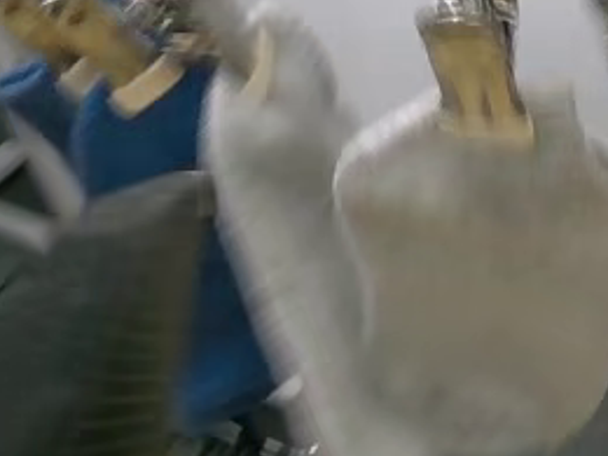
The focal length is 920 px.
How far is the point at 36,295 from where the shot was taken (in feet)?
0.273

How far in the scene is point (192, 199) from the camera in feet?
0.343

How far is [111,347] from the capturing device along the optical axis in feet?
0.258

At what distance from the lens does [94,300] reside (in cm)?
8.2

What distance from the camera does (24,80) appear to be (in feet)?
0.952

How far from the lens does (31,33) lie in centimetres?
26.9

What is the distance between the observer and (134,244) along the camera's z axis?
0.090 metres

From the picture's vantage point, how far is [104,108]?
27.9 cm
